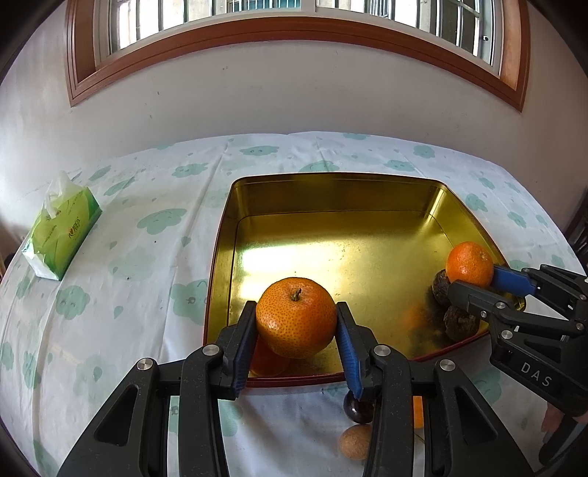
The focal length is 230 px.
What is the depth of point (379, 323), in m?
0.160
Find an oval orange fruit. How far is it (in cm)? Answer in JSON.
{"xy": [294, 312], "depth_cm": 9.5}
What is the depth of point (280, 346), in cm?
9.5
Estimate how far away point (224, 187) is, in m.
0.284
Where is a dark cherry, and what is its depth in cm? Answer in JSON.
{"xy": [360, 411], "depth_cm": 9.9}
